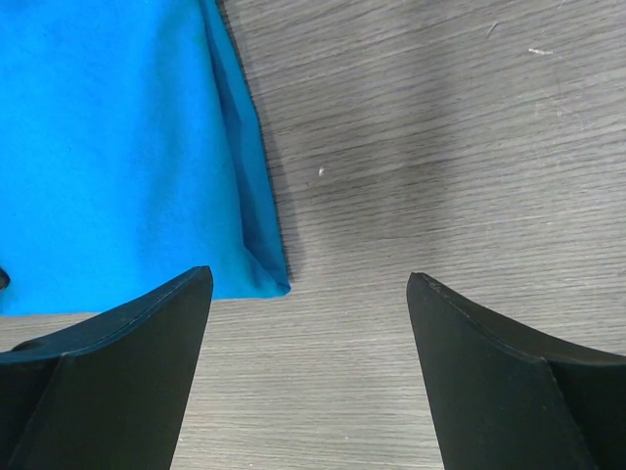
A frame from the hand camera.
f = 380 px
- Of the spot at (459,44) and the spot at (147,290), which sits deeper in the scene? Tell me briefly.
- I'd go with the spot at (147,290).
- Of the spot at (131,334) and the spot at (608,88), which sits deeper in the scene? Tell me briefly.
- I'd go with the spot at (608,88).
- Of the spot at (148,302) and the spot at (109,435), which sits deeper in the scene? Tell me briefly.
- I'd go with the spot at (148,302).
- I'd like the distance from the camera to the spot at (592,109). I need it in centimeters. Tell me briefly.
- Looks like 14.1 cm.
